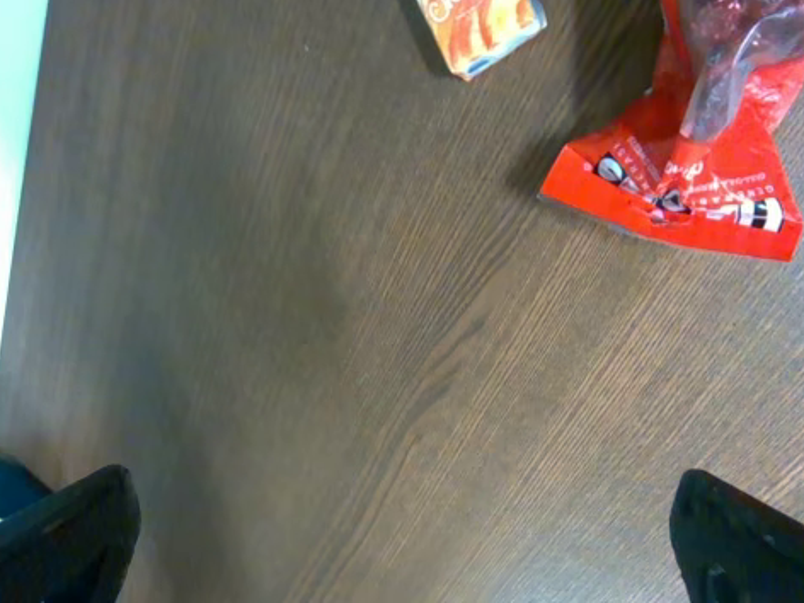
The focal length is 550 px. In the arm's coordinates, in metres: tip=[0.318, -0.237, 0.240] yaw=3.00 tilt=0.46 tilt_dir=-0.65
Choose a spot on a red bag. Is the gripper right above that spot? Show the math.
Red bag: at (677, 174)
Going straight down, the gripper lands at: (575, 273)
Gap right in the image ≈ 0.046 m
Gap up in the image ≈ 0.055 m
Image right, in the arm's axes = (cos(yaw), sin(yaw)) = (cos(3.00), sin(3.00)) = (-0.990, 0.141)
Image up, in the arm's axes = (-sin(yaw), cos(yaw)) = (-0.141, -0.990)
Move = gap right × image right + gap up × image up = 0.046 × (-0.990, 0.141) + 0.055 × (-0.141, -0.990) = (-0.053, -0.048) m
Goal = tip + move = (0.318, -0.237) + (-0.053, -0.048) = (0.265, -0.285) m
Distance to move = √((-0.053)² + (-0.048)²) = 0.072 m
Lined up (within 0.02 m)? 0.072 ≥ 0.02, so no
